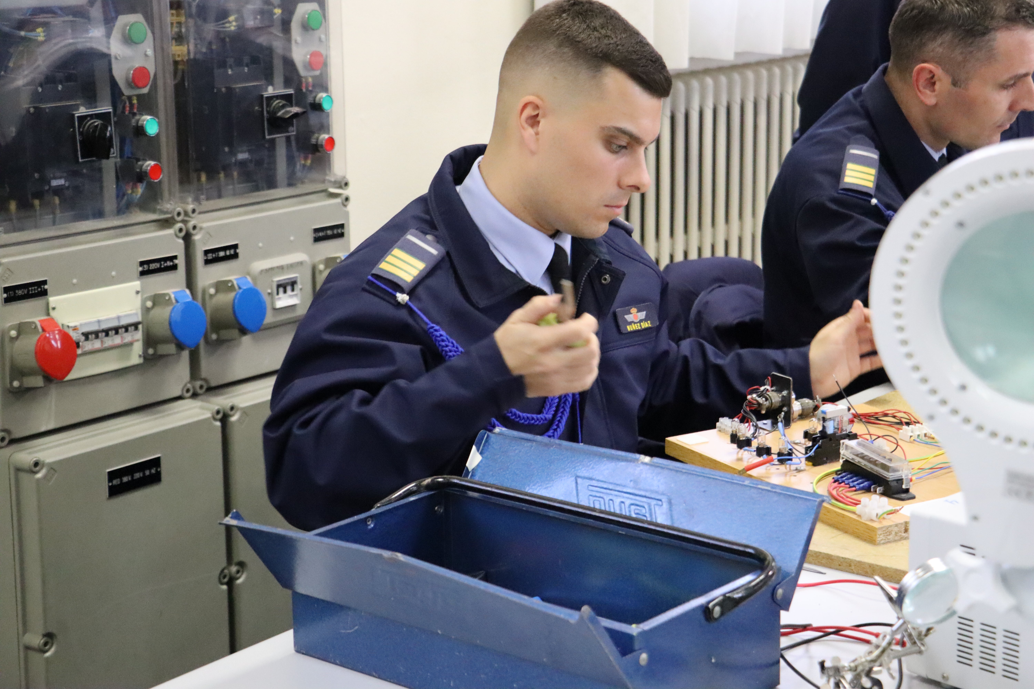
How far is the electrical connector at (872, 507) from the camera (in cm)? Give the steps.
Edges: (855, 507), (892, 507)
Physical span ≈ 3.9 cm
Span in pixels = 892 − 855 = 37 px
Focal length ≈ 2350 px
Distance from the camera = focal length × physical span ÷ span in pixels = 2350 × 3.9 ÷ 37 = 247.7 cm
